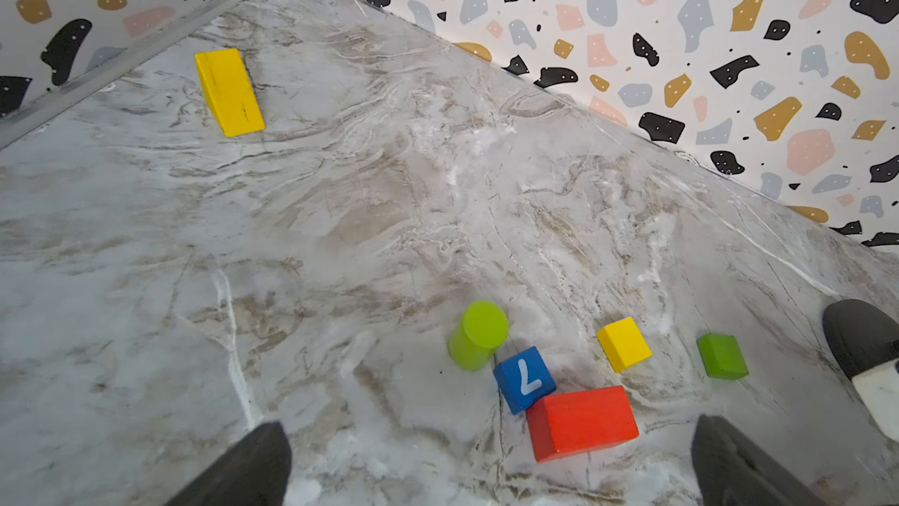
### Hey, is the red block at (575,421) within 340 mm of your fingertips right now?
Yep

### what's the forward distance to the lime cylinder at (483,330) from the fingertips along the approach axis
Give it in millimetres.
133

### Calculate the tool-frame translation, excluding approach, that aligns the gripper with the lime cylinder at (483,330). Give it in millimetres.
left: 5 and down: 84

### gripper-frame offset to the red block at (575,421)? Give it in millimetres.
right: 51, down: 126 and forward: 106

